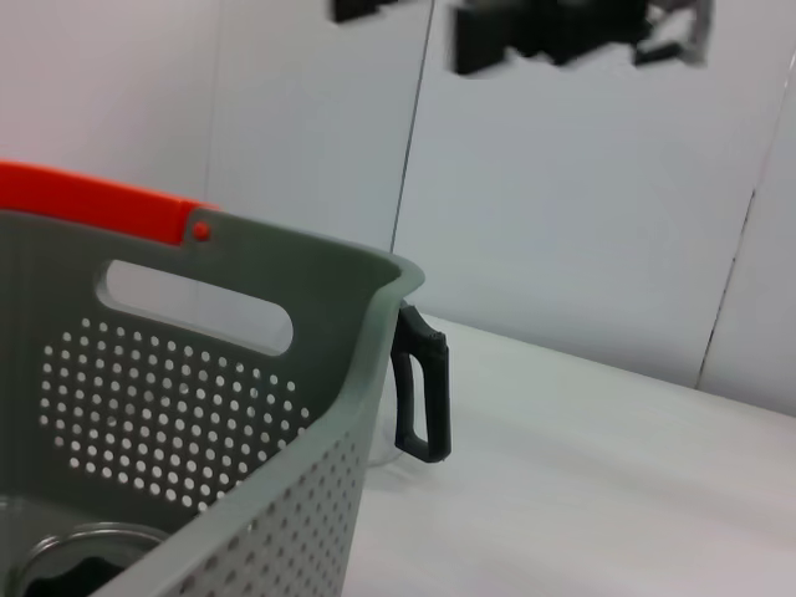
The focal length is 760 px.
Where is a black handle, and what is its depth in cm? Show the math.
Location: (416, 341)
Edge pixels: (419, 312), (423, 460)
Size in pixels = sqrt((423 - 419)^2 + (460 - 312)^2) = 148 px
True size: about 10.3 cm
Depth = focal length * true size / size in pixels = 760 * 10.3 / 148 = 52.9 cm
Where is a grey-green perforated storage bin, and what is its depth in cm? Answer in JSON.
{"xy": [137, 417], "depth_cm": 39.7}
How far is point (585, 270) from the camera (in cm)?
87.6
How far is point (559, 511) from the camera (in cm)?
53.2
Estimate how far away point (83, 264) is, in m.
0.390
